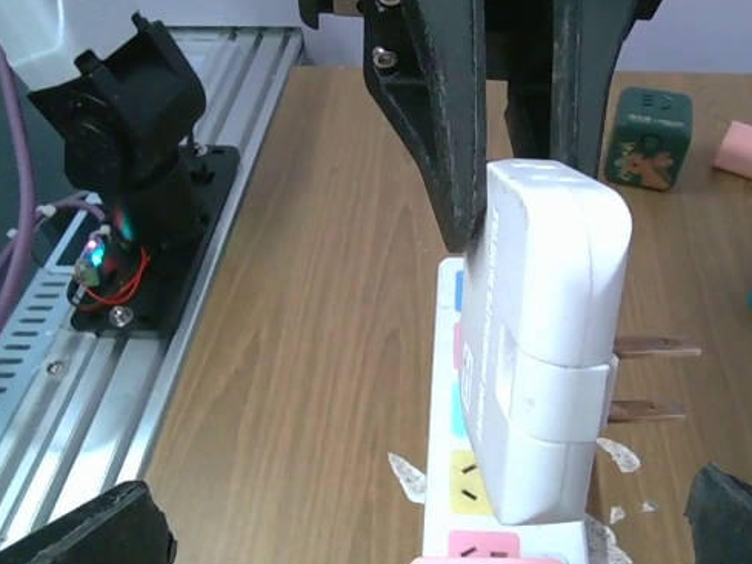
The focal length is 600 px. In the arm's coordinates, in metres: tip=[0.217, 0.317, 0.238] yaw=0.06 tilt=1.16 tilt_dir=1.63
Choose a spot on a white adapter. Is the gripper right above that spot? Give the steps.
White adapter: at (545, 265)
Spot straight below the gripper: below the picture
Error right in the picture ~ 0.018 m
Error up in the picture ~ 0.027 m
Picture right, in the arm's axes = (cos(yaw), sin(yaw)) = (cos(0.06), sin(0.06)) = (0.998, 0.060)
Picture up, in the arm's axes = (-sin(yaw), cos(yaw)) = (-0.060, 0.998)
Move = error right * picture right + error up * picture up = 0.018 * (0.998, 0.060) + 0.027 * (-0.060, 0.998) = (0.016, 0.028) m
Target = tip + move = (0.217, 0.317) + (0.016, 0.028) = (0.233, 0.345) m
Length of the move = sqrt(0.016**2 + 0.028**2) = 0.032 m
Lined up (within 0.02 m)? 0.032 >= 0.02, so no
